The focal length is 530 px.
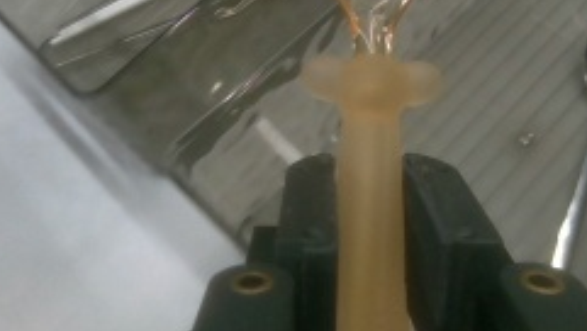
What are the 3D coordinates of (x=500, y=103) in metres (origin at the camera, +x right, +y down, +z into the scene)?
(0.104, -0.031, 0.260)

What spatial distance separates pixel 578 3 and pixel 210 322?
29.3cm

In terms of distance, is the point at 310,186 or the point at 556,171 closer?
the point at 310,186

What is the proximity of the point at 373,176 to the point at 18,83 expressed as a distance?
0.33 m

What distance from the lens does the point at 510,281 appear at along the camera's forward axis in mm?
67

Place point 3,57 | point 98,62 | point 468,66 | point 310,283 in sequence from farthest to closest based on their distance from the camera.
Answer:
point 3,57 → point 98,62 → point 468,66 → point 310,283

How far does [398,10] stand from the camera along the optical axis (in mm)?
87

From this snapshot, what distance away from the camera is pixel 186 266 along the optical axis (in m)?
0.26

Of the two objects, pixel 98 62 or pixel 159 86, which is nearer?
pixel 159 86

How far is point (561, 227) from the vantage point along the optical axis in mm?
224

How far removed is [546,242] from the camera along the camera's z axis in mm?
222

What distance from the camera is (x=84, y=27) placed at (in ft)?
1.15

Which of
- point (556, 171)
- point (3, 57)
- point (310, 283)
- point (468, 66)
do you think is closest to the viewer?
point (310, 283)

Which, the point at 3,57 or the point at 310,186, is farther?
the point at 3,57

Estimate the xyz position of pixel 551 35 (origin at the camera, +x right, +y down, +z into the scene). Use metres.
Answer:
(0.138, -0.069, 0.274)

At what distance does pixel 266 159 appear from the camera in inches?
9.52

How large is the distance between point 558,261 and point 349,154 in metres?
0.17

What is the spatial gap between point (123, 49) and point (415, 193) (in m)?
0.29

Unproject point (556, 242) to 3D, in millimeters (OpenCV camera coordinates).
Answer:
(113, 33, 221)

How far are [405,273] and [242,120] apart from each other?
0.455ft

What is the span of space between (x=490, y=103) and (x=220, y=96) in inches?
5.37

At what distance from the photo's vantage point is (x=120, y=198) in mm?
284

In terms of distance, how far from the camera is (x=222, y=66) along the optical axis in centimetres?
25.9
